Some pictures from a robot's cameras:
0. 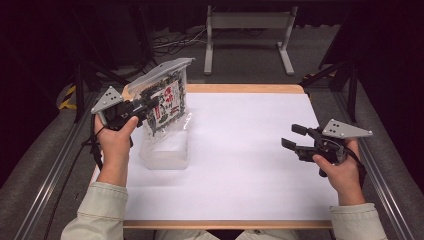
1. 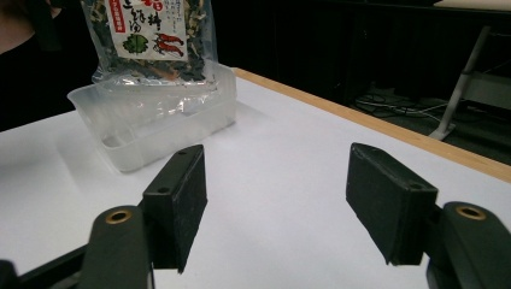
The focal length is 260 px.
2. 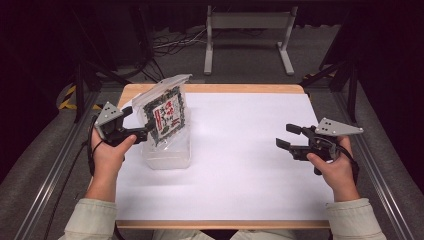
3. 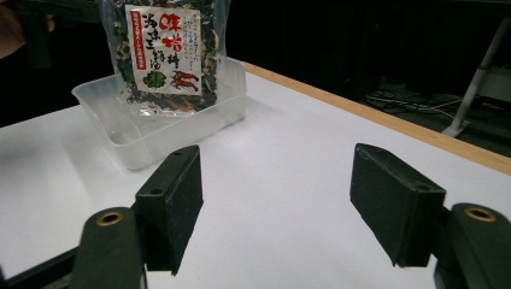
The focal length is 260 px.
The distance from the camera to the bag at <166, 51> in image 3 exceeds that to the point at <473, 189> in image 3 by 0.057 m.
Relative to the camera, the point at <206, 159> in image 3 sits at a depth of 0.373 m.
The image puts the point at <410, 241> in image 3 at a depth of 0.069 m.
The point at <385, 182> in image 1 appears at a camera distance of 0.077 m.
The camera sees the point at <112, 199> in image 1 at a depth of 0.332 m.
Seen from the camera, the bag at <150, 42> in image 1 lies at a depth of 0.369 m.
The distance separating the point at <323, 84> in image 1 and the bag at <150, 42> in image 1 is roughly 1.530 m.
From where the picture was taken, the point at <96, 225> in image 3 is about 0.061 m away.
